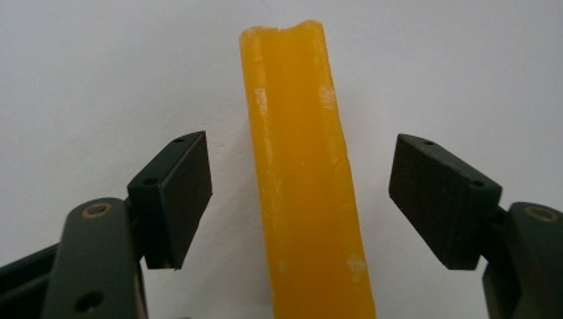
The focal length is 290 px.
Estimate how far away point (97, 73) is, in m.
0.16
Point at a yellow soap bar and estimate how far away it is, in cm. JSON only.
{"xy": [319, 278], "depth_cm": 8.1}
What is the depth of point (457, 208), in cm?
7.5
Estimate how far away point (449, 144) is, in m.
0.16
